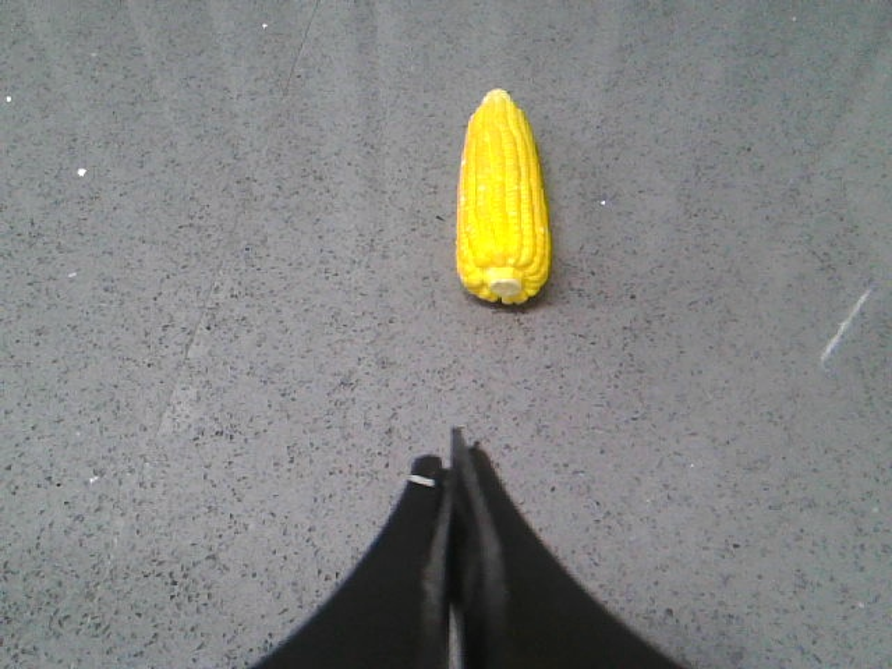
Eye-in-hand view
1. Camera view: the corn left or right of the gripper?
right
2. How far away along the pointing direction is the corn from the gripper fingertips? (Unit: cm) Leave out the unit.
25.1
